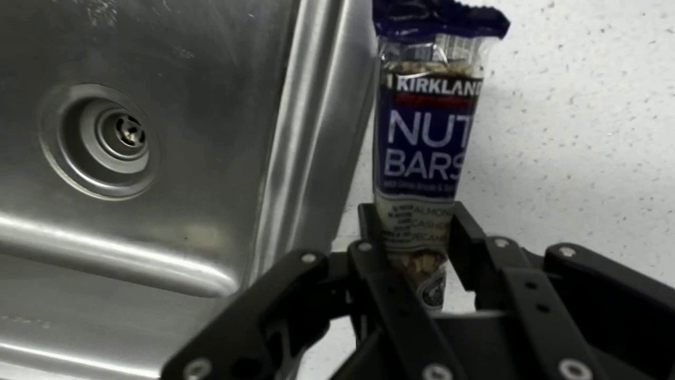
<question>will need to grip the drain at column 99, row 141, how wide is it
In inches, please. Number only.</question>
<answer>4.5</answer>
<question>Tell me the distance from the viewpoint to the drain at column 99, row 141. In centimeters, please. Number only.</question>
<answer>39.6</answer>
